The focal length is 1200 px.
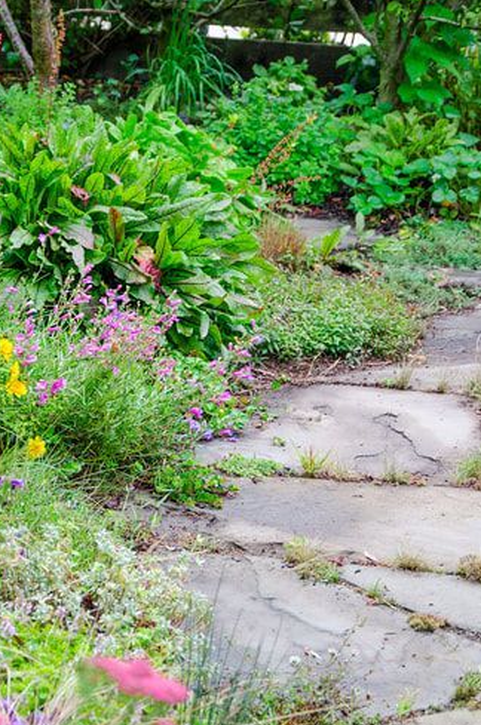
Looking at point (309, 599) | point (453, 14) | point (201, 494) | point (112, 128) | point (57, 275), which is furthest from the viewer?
point (453, 14)

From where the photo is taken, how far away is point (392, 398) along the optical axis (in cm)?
413

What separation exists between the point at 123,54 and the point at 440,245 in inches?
125

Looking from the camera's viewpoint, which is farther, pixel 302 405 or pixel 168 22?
pixel 168 22

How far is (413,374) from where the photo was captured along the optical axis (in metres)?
4.40

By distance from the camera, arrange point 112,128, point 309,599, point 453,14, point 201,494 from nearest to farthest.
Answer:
point 309,599, point 201,494, point 112,128, point 453,14

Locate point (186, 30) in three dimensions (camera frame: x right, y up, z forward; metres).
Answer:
(-0.36, 2.19, 7.82)

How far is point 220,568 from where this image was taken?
8.98ft

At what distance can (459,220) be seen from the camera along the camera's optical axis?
669 cm

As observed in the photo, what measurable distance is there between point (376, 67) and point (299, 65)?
1.66 ft

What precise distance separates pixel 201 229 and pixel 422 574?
2141mm

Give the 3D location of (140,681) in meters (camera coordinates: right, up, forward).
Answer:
(-0.11, -0.33, 1.26)

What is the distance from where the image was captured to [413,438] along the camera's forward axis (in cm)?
375

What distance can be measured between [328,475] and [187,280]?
1166mm

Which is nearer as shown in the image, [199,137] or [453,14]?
[199,137]

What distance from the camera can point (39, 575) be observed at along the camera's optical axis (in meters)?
2.38

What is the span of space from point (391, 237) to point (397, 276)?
2.78 feet

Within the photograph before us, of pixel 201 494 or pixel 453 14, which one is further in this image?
pixel 453 14

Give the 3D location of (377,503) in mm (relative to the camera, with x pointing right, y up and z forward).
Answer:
(369, -379, 3247)

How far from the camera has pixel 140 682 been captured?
4.12 feet

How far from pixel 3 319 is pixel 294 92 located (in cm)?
415

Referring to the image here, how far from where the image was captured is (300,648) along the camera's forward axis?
2367mm

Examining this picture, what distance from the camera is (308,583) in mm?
2689
